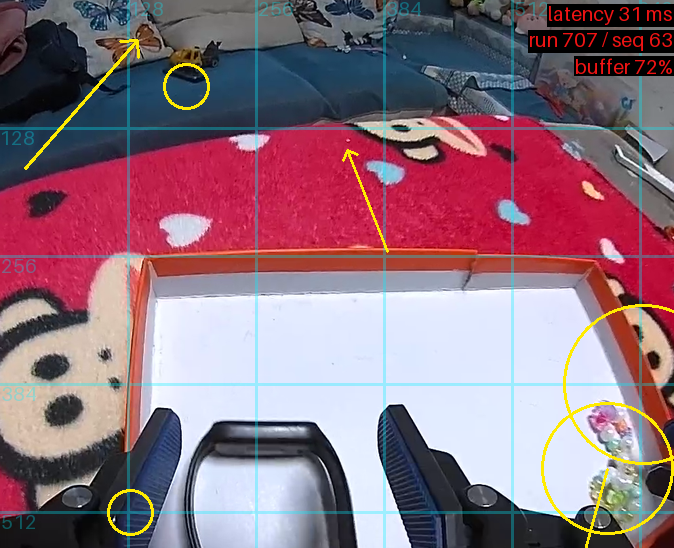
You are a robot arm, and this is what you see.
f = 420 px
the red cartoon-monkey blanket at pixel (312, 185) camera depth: 0.30 metres
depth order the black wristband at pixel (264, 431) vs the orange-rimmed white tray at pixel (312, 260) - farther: the orange-rimmed white tray
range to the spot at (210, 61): 1.18 metres
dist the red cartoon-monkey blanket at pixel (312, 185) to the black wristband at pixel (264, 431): 0.19 metres
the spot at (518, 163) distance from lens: 0.39 metres
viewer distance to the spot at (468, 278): 0.25 metres
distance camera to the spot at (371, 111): 1.28 metres
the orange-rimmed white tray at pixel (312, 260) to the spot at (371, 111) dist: 1.20 metres
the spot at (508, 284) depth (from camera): 0.26 metres
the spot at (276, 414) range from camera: 0.18 metres
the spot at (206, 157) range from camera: 0.30 metres
